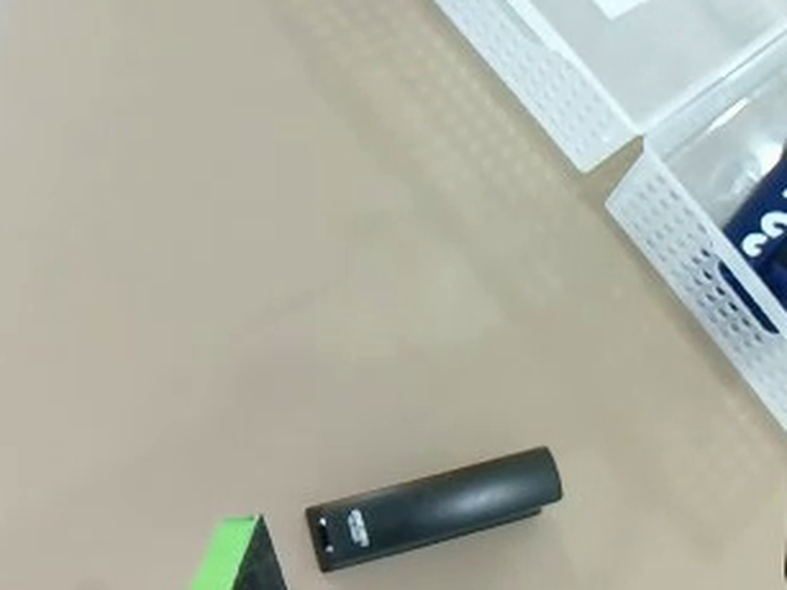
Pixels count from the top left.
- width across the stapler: 3.1 centimetres
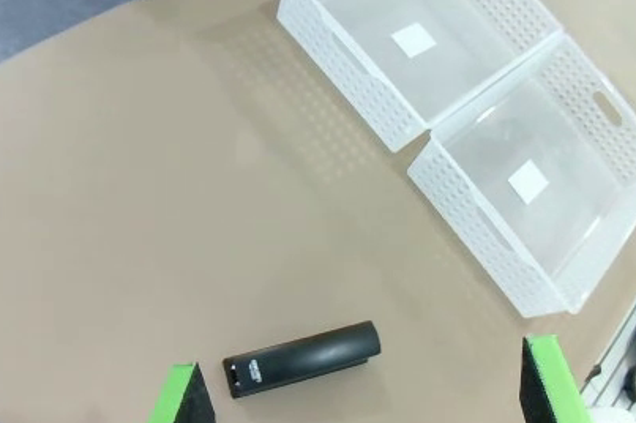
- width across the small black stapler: 3.1 centimetres
